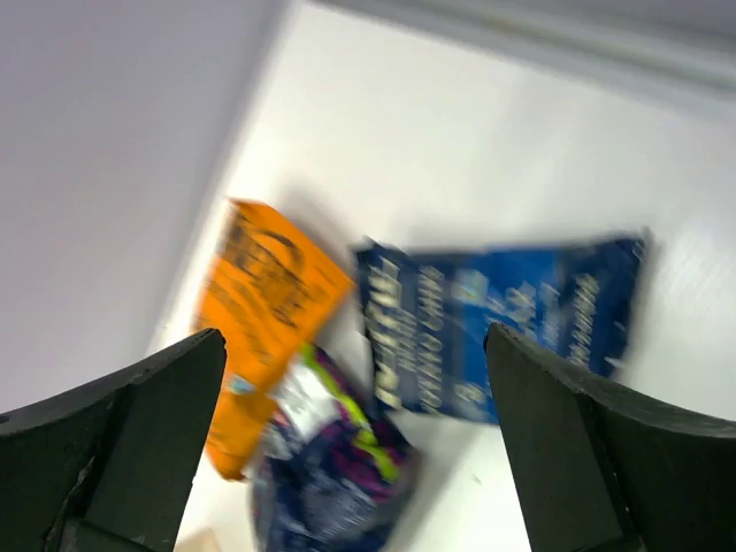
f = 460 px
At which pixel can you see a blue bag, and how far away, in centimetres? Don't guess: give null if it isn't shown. (506, 282), 29.6 cm
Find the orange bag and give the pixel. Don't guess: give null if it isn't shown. (267, 316)
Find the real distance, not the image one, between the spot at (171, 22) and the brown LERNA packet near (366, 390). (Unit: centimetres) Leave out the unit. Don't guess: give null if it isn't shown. null
